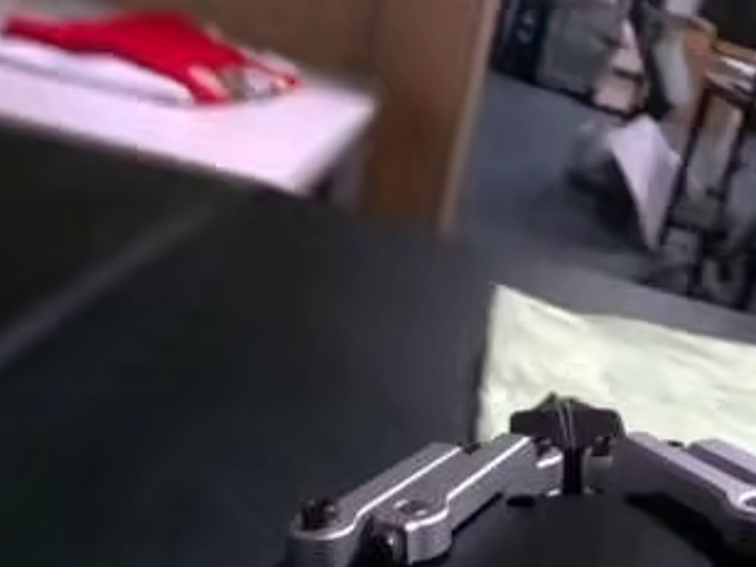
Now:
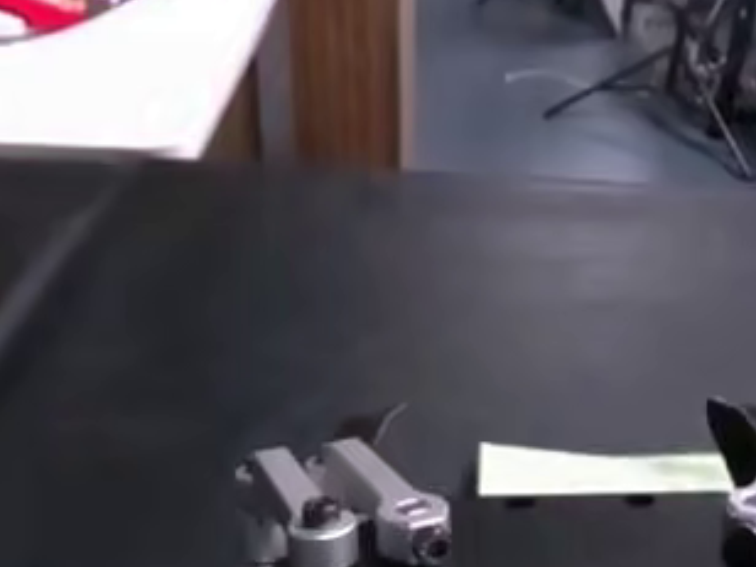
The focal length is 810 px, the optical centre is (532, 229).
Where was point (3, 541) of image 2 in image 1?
[146, 326]
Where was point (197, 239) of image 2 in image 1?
[283, 229]
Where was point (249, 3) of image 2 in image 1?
[345, 122]
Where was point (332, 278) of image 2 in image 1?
[366, 268]
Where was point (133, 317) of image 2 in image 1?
[236, 255]
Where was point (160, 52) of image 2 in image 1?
[276, 134]
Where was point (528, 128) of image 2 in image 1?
hidden
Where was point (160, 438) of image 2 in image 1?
[243, 309]
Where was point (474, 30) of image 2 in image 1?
[519, 221]
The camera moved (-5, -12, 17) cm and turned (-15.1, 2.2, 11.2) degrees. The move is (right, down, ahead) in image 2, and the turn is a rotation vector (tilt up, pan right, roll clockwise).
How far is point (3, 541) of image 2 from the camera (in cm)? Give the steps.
Same point in image 1: (146, 326)
Lens distortion: small
With the camera's turn undone = (146, 326) rotated by (15.1, -2.2, -11.2) degrees = (117, 190)
Parallax in y = 190 − 541 = -351 px
Pixels from centre = 190 − 229 = -39 px
Depth = (focal length × move down − pixels from centre × move ahead) ÷ parallax = (810 × (-12) − (-39) × 17) ÷ (-351) = (-9720 − (-663)) ÷ (-351) = -9057 ÷ (-351) = 25.8 cm
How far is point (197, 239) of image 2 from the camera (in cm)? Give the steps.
Same point in image 1: (283, 229)
Lens distortion: small
With the camera's turn undone = (283, 229) rotated by (15.1, -2.2, -11.2) degrees = (225, 65)
Parallax in y = 65 − 239 = -174 px
Pixels from centre = 65 − 229 = -164 px
Depth = (focal length × move down − pixels from centre × move ahead) ÷ parallax = (810 × (-12) − (-164) × 17) ÷ (-174) = (-9720 − (-2788)) ÷ (-174) = -6932 ÷ (-174) = 39.8 cm
